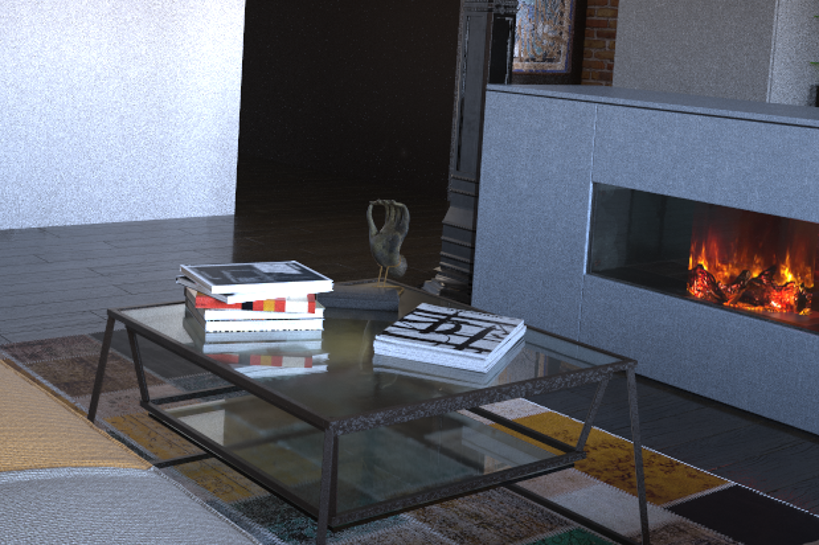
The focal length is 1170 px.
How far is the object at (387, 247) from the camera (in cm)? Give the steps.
Opposite edges: (383, 199), (383, 285)
Actual size ≈ 20.1 cm
Size in pixels = 285 − 199 = 86 px
Depth = focal length × actual size / size in pixels = 1170 × 20.1 / 86 = 273.5 cm
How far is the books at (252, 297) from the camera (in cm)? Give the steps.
Opposite edges: (175, 283), (331, 288)
Actual size ≈ 32.4 cm
Size in pixels = √((331 − 175)² + (288 − 283)²) = 156 px
Depth = focal length × actual size / size in pixels = 1170 × 32.4 / 156 = 243.0 cm
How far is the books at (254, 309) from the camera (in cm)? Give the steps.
Opposite edges: (187, 301), (322, 316)
Actual size ≈ 28.5 cm
Size in pixels = √((322 − 187)² + (316 − 301)²) = 136 px
Depth = focal length × actual size / size in pixels = 1170 × 28.5 / 136 = 245.2 cm
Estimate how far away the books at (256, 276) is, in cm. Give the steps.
Opposite edges: (194, 282), (327, 277)
Actual size ≈ 27.8 cm
Size in pixels = √((327 − 194)² + (282 − 277)²) = 133 px
Depth = focal length × actual size / size in pixels = 1170 × 27.8 / 133 = 244.6 cm
